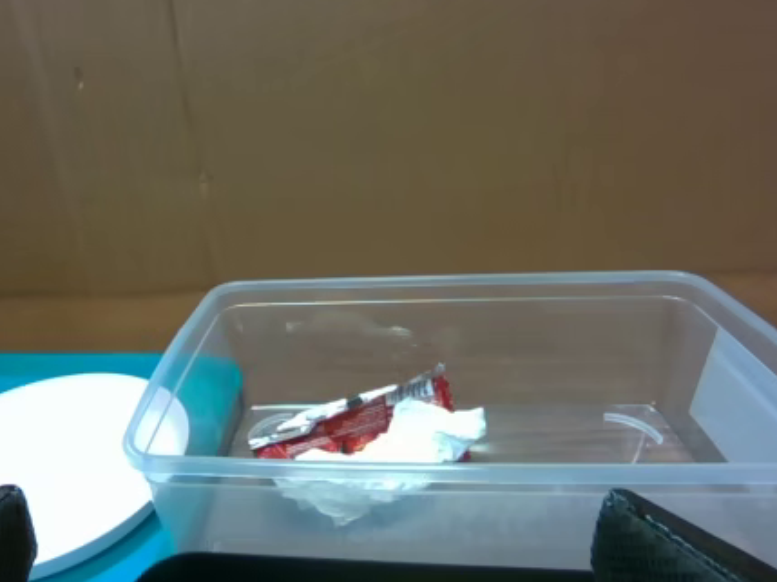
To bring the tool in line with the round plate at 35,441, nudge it left.
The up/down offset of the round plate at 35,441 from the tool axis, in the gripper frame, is 187 mm down.
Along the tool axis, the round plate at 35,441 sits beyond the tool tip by 260 mm.
